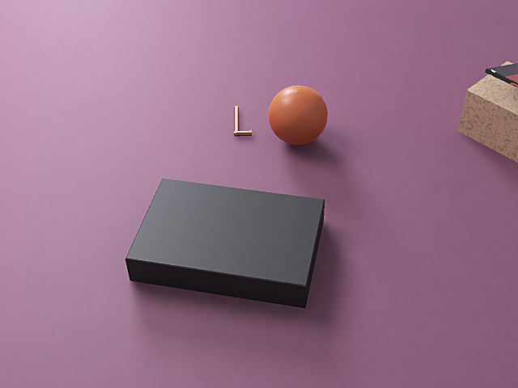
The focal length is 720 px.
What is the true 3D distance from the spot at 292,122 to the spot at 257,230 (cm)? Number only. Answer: 13.0
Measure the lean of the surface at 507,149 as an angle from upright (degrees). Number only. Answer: 0
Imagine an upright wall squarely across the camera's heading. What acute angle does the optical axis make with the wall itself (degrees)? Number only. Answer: 46
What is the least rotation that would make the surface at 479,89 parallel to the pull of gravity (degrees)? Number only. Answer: 90
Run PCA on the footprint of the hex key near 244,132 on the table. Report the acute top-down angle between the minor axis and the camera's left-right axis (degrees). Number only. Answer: 1
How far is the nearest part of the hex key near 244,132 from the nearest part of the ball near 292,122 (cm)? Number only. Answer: 2.3
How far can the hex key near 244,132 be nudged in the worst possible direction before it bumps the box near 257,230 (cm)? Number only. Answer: 9.9
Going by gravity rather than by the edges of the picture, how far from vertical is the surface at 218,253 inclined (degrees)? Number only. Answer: 90
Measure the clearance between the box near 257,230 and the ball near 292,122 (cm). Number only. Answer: 8.0
